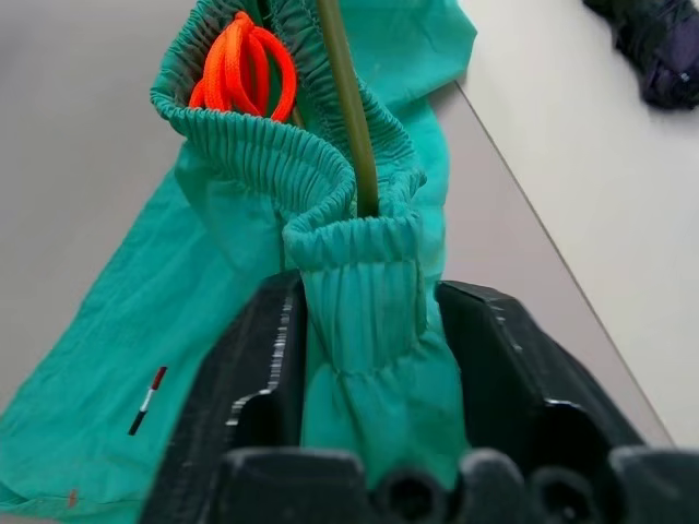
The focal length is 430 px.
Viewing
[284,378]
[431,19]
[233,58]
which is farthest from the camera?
[431,19]

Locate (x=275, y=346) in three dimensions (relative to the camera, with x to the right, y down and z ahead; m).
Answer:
(-0.011, 0.014, 0.066)

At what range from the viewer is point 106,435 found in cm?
19.6

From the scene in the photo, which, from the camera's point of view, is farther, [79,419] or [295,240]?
[79,419]

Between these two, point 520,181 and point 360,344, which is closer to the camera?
point 360,344

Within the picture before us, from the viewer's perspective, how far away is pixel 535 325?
0.238ft

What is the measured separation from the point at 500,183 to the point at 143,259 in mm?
259

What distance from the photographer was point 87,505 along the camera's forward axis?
0.598 ft

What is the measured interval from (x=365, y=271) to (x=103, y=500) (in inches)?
7.08

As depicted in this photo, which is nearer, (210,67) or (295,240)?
(295,240)

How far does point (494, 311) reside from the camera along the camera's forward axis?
74 mm

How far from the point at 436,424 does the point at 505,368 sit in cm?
3.0

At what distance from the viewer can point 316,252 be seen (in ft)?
0.266

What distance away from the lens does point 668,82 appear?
1.276 feet

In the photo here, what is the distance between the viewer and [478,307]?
77mm

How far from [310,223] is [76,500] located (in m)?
0.180

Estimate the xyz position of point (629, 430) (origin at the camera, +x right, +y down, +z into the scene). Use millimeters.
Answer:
(41, 25, 62)

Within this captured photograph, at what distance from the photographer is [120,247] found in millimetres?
245

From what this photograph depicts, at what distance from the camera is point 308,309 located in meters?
0.085

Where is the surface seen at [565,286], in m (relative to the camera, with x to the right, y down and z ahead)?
(0.154, 0.021, 0.308)

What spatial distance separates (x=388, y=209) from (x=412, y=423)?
45 millimetres

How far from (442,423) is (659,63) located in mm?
453

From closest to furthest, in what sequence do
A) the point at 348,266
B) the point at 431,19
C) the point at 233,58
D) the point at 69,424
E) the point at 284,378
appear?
the point at 284,378, the point at 348,266, the point at 233,58, the point at 69,424, the point at 431,19
